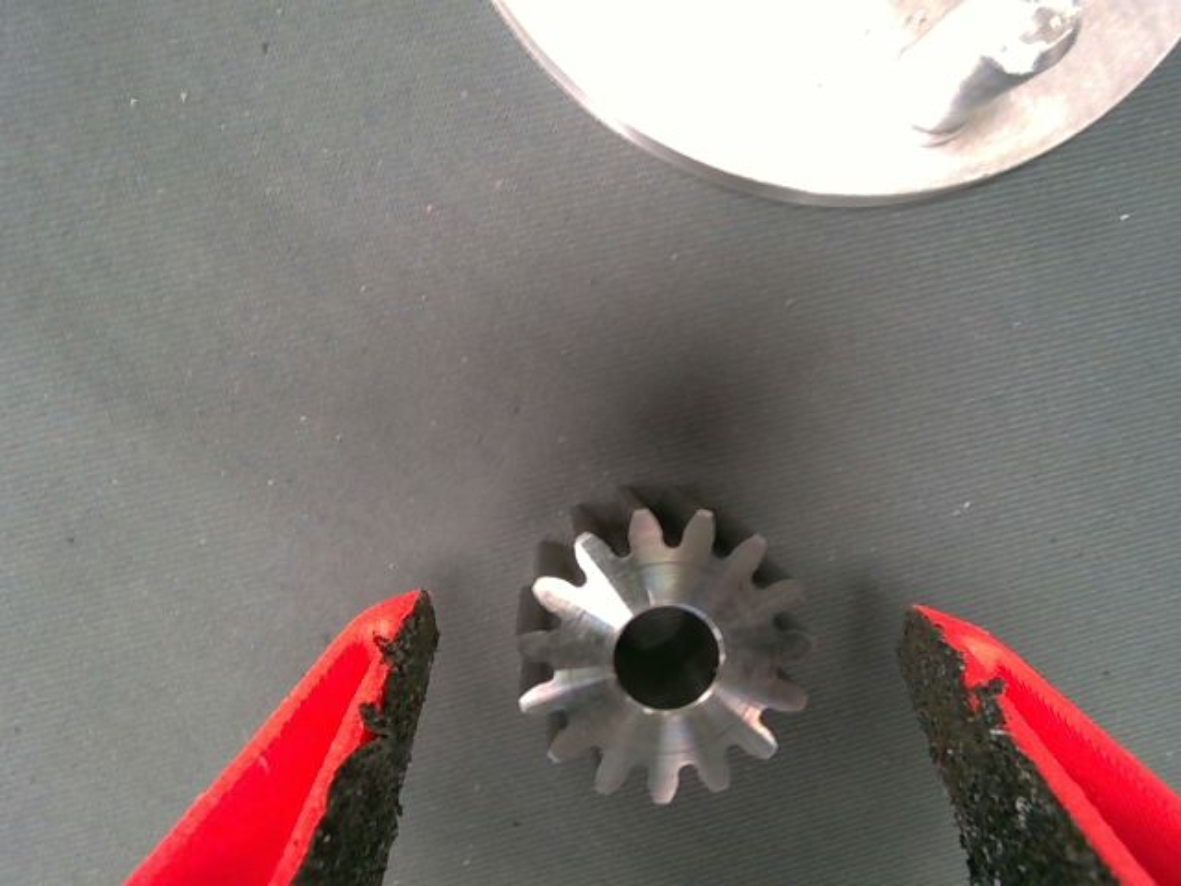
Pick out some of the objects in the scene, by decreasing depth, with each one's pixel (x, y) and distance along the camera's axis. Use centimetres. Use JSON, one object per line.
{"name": "round metal plate", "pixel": [779, 98], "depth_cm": 11.2}
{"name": "silver metal gear", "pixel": [777, 613], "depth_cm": 10.0}

